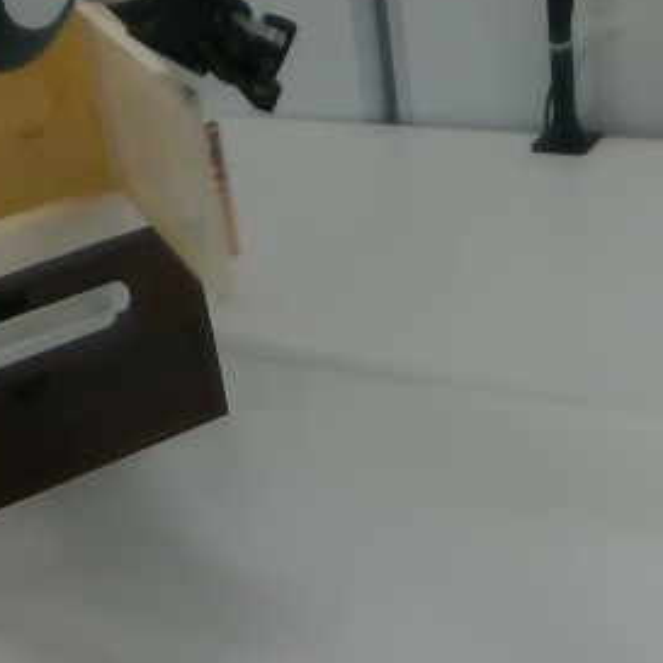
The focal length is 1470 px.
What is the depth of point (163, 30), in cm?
89.5
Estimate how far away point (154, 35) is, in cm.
90.1
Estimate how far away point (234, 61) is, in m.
0.960
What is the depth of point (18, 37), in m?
0.754
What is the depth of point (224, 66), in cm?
96.1
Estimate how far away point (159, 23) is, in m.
0.888
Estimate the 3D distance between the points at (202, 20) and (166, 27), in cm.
2.3
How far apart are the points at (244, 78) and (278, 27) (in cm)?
6.3
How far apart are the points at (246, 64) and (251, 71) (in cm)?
0.8
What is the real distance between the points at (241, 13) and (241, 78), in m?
0.068
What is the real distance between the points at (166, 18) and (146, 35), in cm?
2.4
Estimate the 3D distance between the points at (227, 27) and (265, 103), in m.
0.106
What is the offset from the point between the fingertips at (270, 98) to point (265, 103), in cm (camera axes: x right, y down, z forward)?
-0.3, 0.7, -1.4
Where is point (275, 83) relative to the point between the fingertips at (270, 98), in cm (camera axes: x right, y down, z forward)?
0.5, -0.5, -2.2
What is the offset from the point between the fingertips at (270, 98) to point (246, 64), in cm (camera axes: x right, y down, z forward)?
-1.4, -1.1, -4.7
